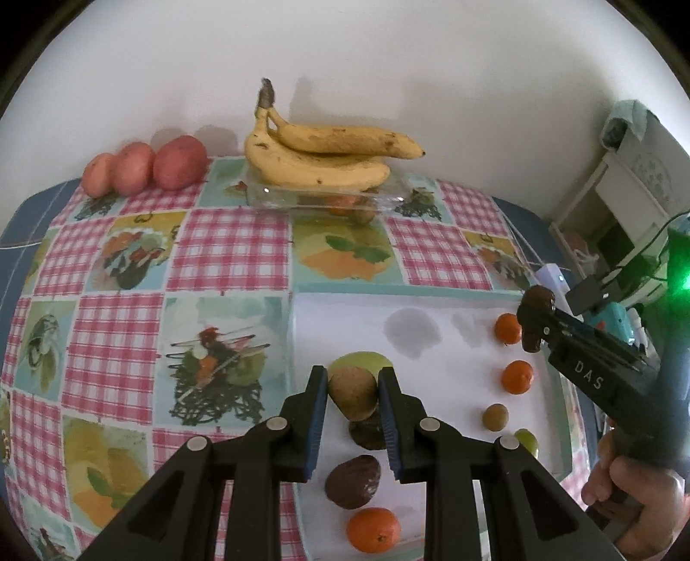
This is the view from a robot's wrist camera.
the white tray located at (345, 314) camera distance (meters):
0.234
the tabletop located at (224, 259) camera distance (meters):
0.237
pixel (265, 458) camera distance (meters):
0.059
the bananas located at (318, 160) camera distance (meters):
0.263
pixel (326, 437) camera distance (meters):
0.181
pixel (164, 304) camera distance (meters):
0.200
